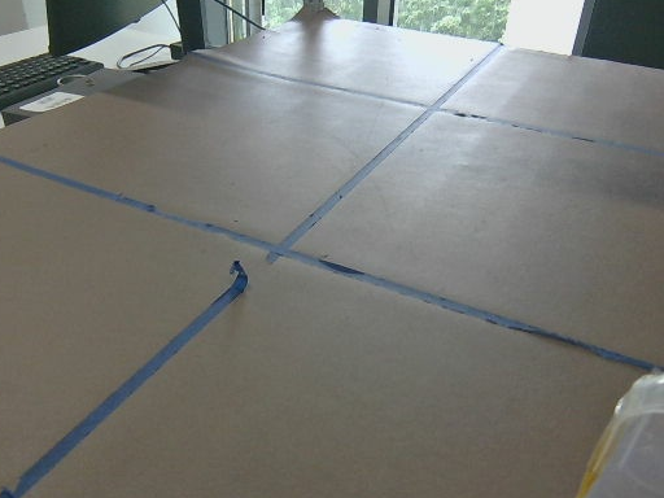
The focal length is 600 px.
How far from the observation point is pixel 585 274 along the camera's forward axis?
0.496 m

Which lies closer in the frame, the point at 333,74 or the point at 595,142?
the point at 595,142

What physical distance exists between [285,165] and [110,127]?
0.223 meters

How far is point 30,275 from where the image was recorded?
1.505 feet

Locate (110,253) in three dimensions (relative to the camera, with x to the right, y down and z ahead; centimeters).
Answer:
(-17.9, 0.4, 48.9)

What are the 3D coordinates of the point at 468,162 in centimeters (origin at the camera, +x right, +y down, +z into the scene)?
(15.2, -9.6, 67.2)

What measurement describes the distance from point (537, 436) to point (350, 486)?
0.117 metres

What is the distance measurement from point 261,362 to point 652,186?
483mm

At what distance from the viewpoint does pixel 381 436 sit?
0.345 m

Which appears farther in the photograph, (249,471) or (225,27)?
(225,27)

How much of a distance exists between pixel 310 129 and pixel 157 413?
0.454m

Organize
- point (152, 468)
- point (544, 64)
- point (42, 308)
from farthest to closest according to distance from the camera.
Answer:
point (544, 64)
point (42, 308)
point (152, 468)

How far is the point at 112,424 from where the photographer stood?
343mm

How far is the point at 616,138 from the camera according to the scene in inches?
29.63

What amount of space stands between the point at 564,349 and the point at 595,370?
2.5cm

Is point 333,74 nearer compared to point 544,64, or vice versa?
point 333,74

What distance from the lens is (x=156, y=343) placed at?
40.2cm

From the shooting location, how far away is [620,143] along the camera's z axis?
0.740 meters

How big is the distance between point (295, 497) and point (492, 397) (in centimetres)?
14.1

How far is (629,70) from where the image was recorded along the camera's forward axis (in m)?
1.012

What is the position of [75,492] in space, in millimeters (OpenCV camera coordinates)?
(-131, 125, 306)

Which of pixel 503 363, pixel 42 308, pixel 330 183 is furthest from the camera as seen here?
pixel 330 183

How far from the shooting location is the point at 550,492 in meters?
0.318
